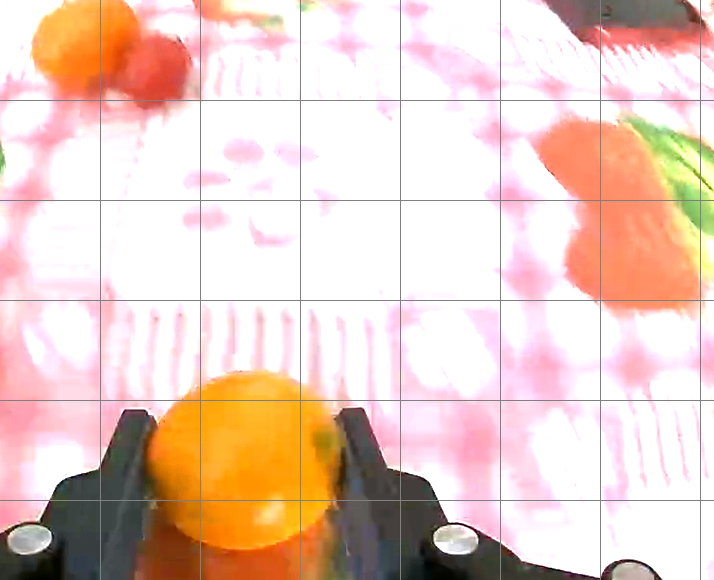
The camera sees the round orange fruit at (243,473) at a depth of 9.7 cm.
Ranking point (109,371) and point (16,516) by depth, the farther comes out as point (109,371).
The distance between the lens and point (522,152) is 17.9 cm.
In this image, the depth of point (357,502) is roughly 9.4 cm.
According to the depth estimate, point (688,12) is 22.0 cm from the camera.
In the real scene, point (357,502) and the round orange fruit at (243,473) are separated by 2.0 cm, point to point.
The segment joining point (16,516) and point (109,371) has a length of 4.2 cm.
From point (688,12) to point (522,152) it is 13.6 cm.
